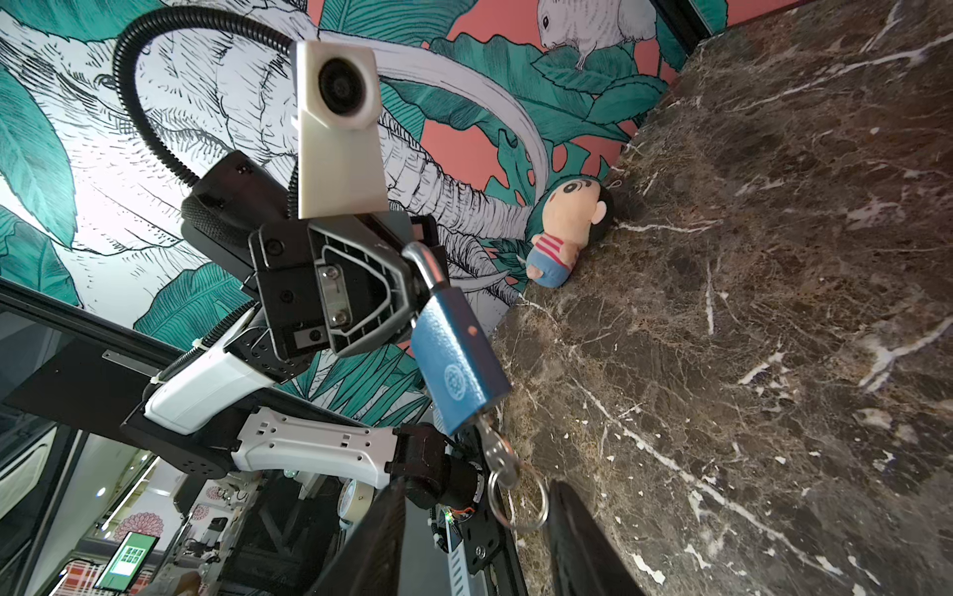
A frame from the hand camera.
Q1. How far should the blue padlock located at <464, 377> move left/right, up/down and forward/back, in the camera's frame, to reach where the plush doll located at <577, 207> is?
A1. 0.163 meters to the right, 0.162 meters up, 0.415 meters forward

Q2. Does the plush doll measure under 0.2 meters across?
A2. Yep

